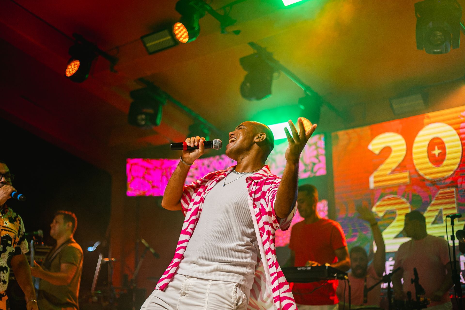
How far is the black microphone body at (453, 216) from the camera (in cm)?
400.4
